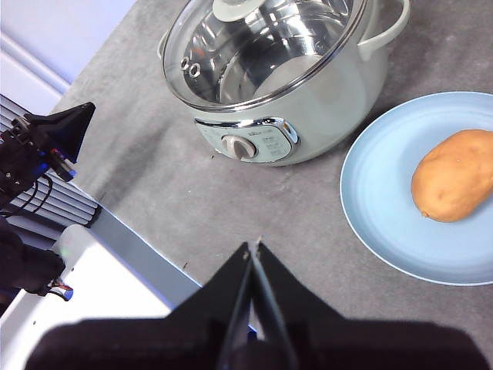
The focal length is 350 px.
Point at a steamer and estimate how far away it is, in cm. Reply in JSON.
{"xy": [308, 100], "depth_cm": 33.2}
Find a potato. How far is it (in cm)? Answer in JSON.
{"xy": [456, 176], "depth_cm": 29.8}
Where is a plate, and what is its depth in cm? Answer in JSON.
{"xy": [384, 207], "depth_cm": 36.5}
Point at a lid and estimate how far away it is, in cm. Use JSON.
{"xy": [263, 46], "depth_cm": 47.3}
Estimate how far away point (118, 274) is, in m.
0.496
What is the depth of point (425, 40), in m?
0.436
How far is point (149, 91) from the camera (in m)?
0.645
